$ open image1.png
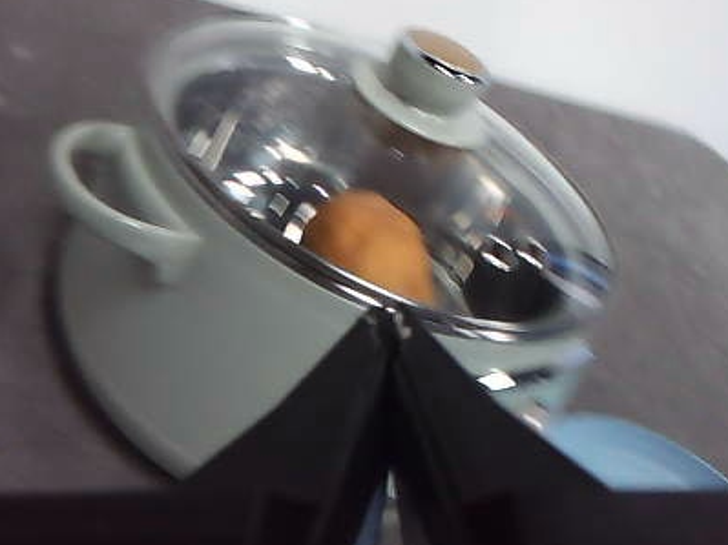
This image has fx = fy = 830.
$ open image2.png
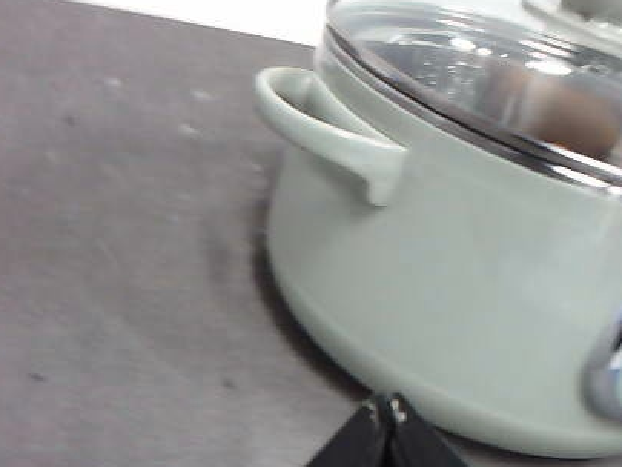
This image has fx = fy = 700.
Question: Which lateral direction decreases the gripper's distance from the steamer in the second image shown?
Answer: right

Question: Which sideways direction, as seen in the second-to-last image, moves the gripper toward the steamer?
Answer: left

